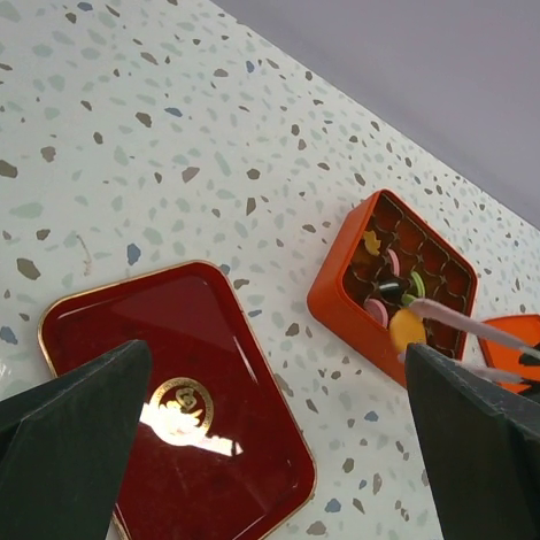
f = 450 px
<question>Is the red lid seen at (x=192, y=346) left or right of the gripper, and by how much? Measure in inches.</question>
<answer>3.5 to the left</answer>
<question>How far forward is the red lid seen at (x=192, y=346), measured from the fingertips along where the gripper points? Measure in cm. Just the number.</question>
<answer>14.4</answer>
